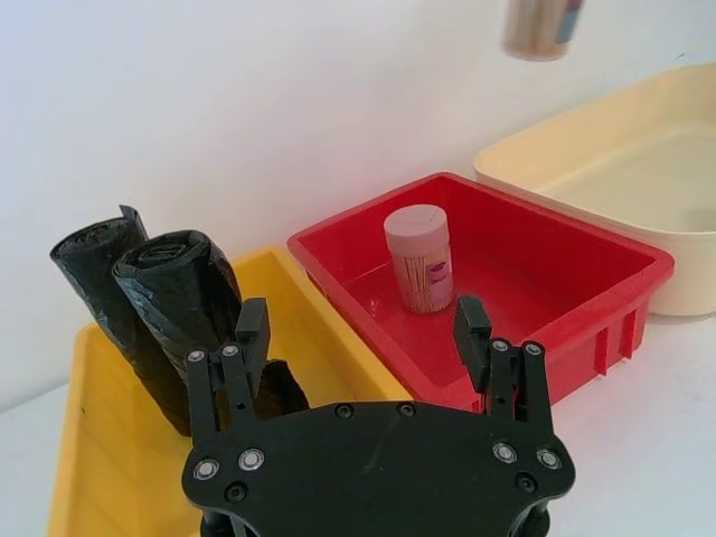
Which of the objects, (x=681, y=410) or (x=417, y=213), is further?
(x=417, y=213)

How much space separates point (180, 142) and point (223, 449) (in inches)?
12.92

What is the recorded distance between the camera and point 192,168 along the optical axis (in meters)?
0.385

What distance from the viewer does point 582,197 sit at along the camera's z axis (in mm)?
514

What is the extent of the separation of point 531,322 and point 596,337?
71 mm

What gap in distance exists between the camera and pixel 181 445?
32.3cm

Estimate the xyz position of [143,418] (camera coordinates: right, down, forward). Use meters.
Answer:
(-0.169, 0.118, 0.346)

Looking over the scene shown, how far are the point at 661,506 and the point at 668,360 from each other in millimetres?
118

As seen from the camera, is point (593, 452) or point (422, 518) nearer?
point (422, 518)

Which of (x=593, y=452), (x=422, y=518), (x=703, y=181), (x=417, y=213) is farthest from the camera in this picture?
(x=703, y=181)

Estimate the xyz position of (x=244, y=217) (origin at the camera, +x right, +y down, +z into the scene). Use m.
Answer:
(-0.109, -0.051, 0.426)

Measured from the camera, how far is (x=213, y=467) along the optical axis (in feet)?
0.341

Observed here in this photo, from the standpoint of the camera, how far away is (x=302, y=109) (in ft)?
1.379

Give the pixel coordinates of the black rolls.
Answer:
(169, 303)

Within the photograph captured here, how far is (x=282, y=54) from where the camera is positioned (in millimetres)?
397

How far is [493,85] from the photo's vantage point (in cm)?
53.1

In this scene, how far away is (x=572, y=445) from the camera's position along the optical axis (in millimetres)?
268

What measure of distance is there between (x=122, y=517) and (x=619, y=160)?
0.642 meters
